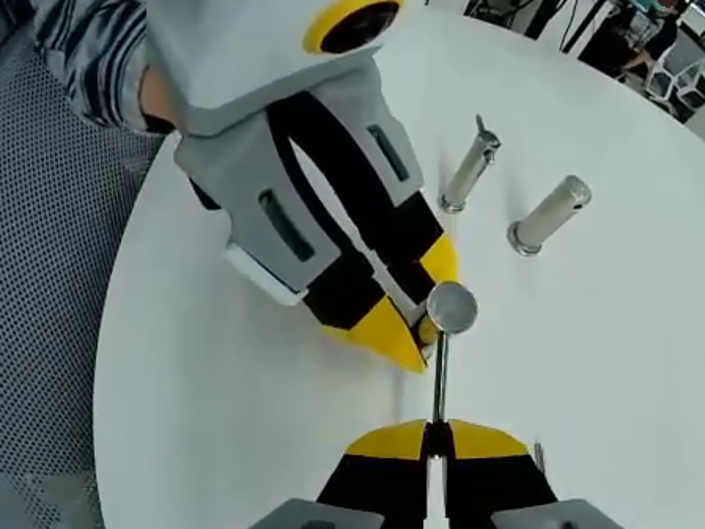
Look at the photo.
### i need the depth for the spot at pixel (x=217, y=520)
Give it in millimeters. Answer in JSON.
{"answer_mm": 123}

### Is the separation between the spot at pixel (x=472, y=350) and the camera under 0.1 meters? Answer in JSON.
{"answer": false}

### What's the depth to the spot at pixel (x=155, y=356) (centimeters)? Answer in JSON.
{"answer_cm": 15.6}

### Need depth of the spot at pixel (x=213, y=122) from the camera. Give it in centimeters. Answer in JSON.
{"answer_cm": 7.9}

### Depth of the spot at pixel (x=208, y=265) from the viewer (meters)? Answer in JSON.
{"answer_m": 0.180}

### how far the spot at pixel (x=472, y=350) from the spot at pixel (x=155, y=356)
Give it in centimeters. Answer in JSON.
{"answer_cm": 17.8}

